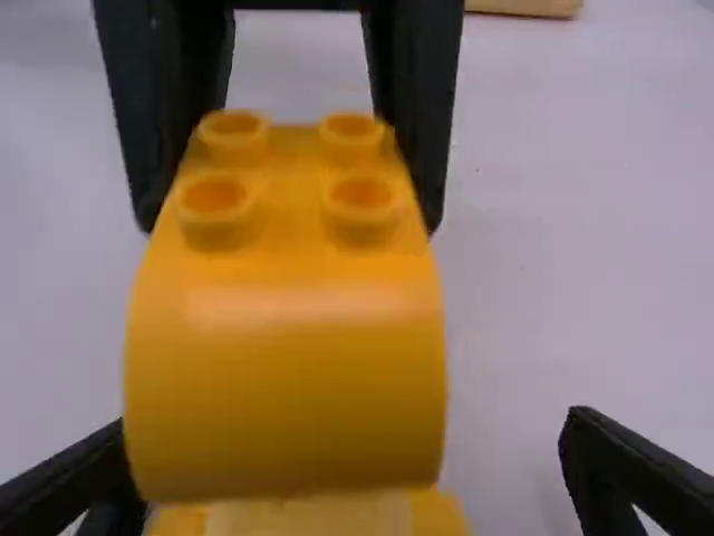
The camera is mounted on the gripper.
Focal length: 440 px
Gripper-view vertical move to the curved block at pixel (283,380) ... Up
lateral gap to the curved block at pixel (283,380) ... 0.8 centimeters left
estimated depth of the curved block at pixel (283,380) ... 4.3 centimeters
